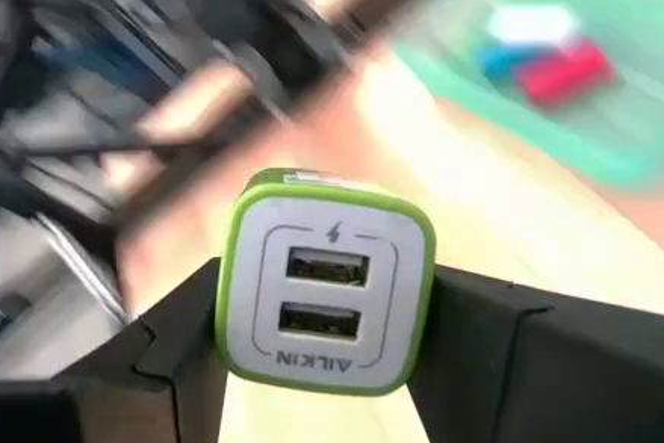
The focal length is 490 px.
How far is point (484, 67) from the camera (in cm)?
47.4
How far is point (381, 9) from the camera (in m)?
0.612
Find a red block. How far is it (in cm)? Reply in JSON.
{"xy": [564, 74], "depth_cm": 41.7}
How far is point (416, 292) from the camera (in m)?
0.074
